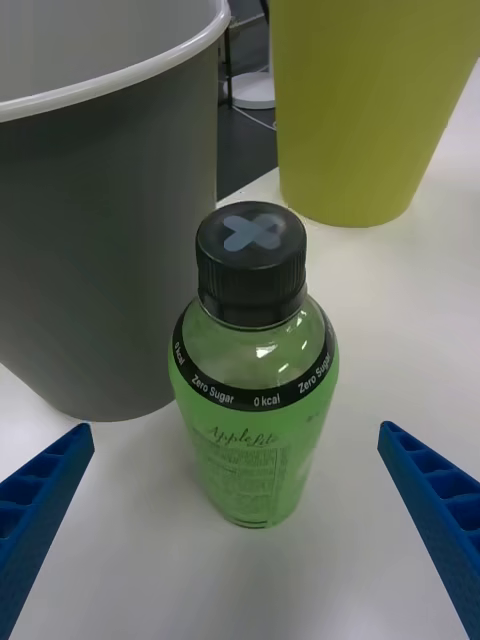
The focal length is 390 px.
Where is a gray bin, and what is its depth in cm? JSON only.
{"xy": [99, 251], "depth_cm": 16.8}
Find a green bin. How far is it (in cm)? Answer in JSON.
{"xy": [361, 99], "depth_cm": 32.2}
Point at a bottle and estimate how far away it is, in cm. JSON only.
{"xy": [256, 401], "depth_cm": 12.1}
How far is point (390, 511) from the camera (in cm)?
24.7
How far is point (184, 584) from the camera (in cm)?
22.8
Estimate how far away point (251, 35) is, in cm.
284.6
